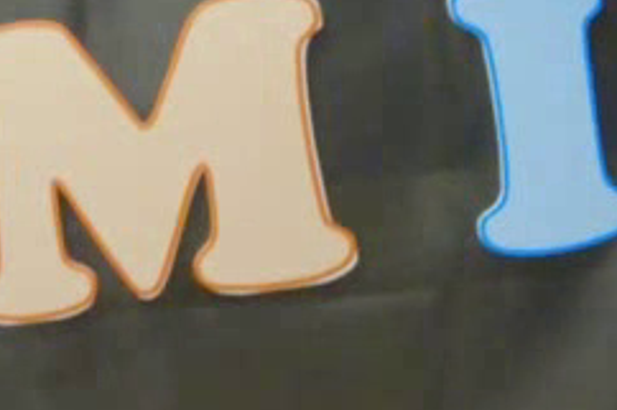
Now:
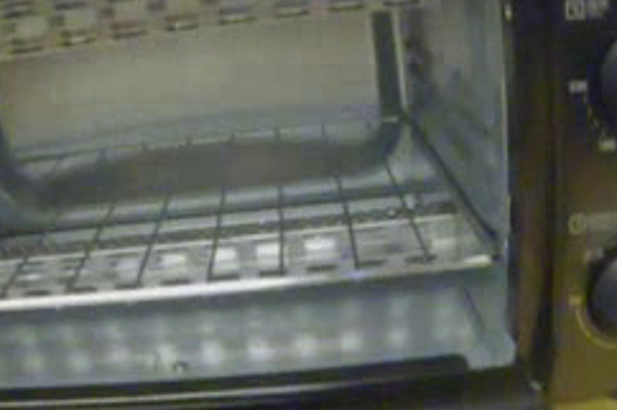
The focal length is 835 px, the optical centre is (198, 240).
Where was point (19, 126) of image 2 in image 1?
out of view
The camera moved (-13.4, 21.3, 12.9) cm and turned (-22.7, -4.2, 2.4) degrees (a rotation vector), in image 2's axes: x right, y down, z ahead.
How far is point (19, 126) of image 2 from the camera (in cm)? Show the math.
Same point in image 1: out of view, so can't triangulate
Depth ≈ 46.6 cm
